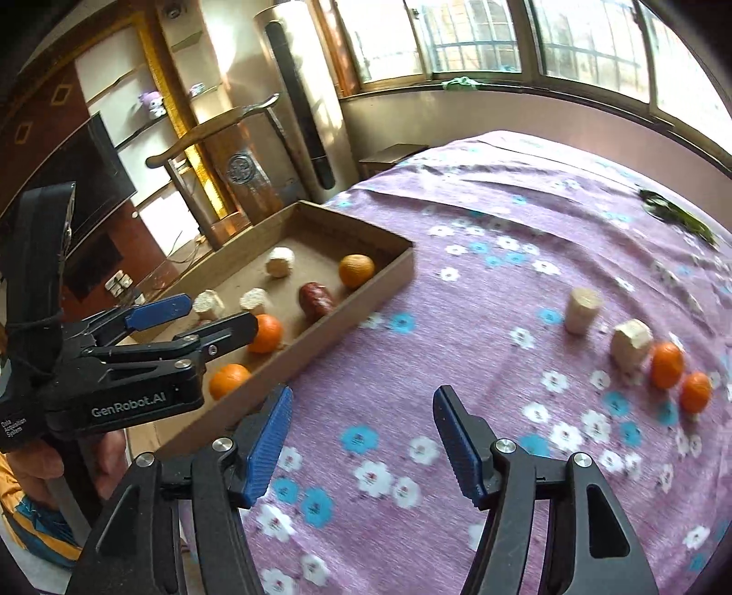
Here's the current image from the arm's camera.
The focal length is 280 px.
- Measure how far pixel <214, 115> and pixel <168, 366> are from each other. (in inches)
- It comes to 82.8 inches.
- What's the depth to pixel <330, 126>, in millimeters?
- About 1557 millimeters from the camera.
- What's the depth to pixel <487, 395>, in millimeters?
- Estimated at 171 millimeters.
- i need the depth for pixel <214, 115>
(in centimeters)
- 135.6 centimeters.
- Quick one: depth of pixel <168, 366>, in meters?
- It's 0.090 meters away.
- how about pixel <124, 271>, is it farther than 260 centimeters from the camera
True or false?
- false
